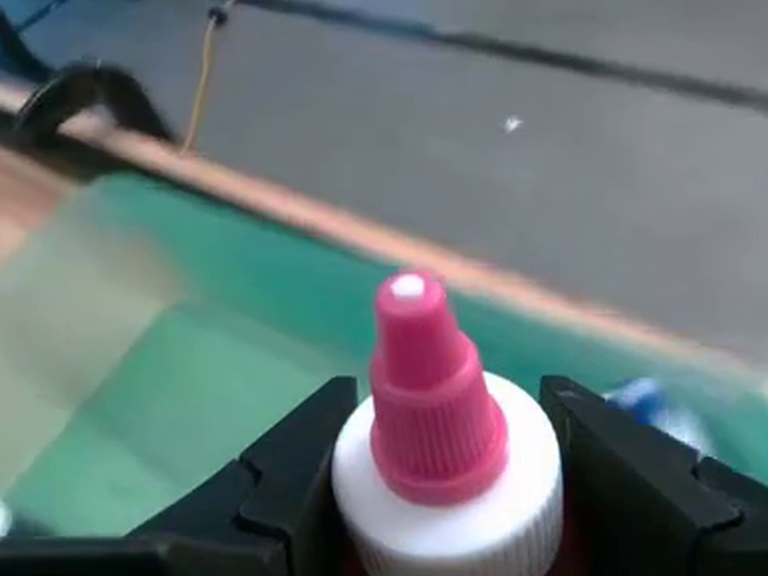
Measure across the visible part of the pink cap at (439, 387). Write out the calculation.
Real size ≈ 1.2 cm
Edges: (372, 389), (485, 386)
Size in the image = √((485 − 372)² + (389 − 386)²) = 113 px
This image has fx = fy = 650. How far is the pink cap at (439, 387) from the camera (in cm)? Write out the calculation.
Distance from the camera = focal length × real size ÷ size in the image = 650 × 1.2 ÷ 113 = 6.9 cm
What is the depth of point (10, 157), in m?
0.40
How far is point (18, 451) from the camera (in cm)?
26.2
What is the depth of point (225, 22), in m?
2.14
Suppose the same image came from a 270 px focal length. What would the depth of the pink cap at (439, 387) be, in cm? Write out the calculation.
Distance from the camera = focal length × real size ÷ size in the image = 270 × 1.2 ÷ 113 = 2.9 cm
